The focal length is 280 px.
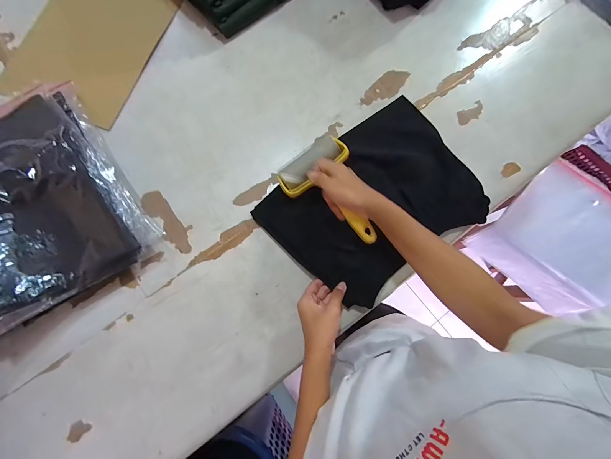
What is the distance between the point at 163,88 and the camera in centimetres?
51.9

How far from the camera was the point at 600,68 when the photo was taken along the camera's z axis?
507 millimetres

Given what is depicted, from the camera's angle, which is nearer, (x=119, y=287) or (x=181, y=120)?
(x=119, y=287)

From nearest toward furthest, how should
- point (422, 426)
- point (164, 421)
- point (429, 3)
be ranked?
point (422, 426) < point (164, 421) < point (429, 3)

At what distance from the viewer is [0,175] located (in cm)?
38.6

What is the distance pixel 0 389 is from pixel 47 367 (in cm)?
7.4

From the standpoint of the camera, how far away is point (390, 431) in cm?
20.6

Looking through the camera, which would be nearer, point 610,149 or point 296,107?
point 296,107

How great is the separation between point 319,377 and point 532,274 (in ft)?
2.254

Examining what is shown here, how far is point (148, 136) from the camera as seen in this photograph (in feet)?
1.646

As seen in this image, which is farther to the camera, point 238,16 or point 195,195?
point 238,16

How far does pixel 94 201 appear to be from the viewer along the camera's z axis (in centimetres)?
40.6

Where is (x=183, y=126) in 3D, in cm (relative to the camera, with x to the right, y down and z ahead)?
(-22.2, -18.7, 50.1)

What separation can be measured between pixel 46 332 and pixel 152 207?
0.243m

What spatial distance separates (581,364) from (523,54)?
57.1 centimetres

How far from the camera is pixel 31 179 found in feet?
1.296

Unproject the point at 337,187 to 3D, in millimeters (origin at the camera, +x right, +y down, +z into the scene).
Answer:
(44, -57, 371)

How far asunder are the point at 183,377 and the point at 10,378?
0.256 meters

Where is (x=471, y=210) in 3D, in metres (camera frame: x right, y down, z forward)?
(0.261, -0.030, 0.433)

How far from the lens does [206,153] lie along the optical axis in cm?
48.6

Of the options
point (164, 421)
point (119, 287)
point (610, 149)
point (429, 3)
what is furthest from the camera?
point (610, 149)

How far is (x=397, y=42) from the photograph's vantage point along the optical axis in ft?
1.790

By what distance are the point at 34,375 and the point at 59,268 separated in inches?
6.82
